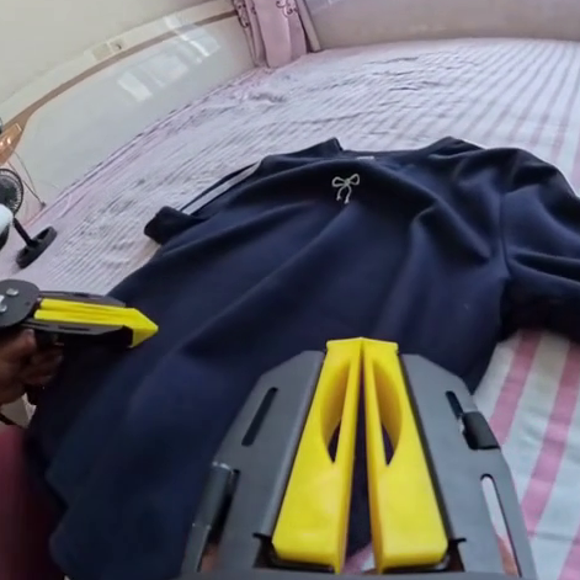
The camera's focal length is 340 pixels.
Need depth of the point at [493, 182] from the camera.
=> Approximately 33.6 centimetres
What distance is the point at [57, 256] from the camera at?
=> Approximately 89.4 centimetres
Tell me how far into the scene the point at [111, 75] sits, measured from the camera.
=> Approximately 143.7 centimetres
The point at [357, 113] or the point at [120, 181]: which one is nearer the camera?
=> The point at [357, 113]
Depth estimate for the point at [346, 232], please.
=> Approximately 36.8 centimetres
Please tell me the depth of the point at [410, 526] as seen from the camera.
=> Approximately 5.3 centimetres
